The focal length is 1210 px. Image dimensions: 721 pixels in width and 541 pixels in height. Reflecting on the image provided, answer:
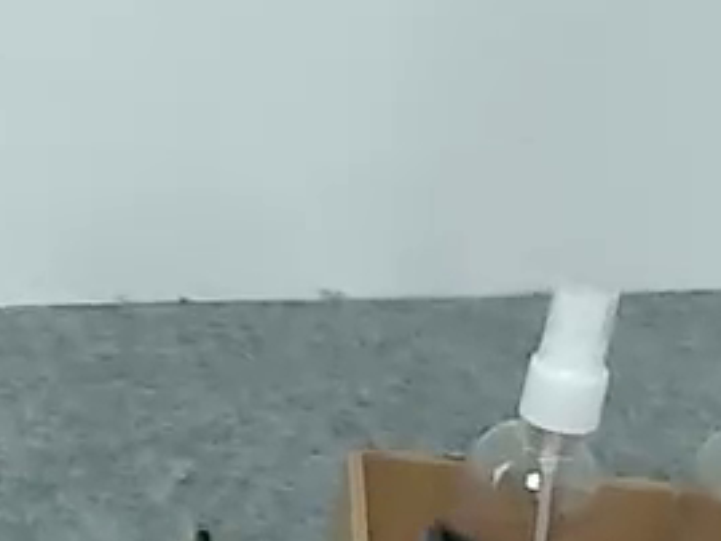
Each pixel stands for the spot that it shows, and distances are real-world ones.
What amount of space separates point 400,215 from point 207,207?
0.097 meters

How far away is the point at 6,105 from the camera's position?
539mm

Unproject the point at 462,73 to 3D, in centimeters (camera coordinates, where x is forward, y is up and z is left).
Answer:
(57.2, 9.1, -4.7)

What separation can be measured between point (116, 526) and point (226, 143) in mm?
205

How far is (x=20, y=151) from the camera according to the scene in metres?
0.551

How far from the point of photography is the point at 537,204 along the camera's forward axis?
0.621 m

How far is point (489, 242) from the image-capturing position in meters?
0.631

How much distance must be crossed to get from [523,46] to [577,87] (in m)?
0.035

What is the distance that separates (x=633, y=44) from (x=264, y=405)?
0.245m

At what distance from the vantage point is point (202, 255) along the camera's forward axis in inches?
23.65

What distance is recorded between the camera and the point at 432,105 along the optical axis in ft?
1.895

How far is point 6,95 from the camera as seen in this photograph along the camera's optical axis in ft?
1.757

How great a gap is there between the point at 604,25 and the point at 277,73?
15.2 centimetres

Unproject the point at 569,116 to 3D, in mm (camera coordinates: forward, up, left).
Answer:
(592, 74, -101)

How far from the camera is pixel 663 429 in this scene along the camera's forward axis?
523 mm

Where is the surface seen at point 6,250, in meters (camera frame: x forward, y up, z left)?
(0.576, 0.009, 0.168)

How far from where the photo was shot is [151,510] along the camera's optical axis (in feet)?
1.444

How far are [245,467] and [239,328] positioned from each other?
0.088 meters
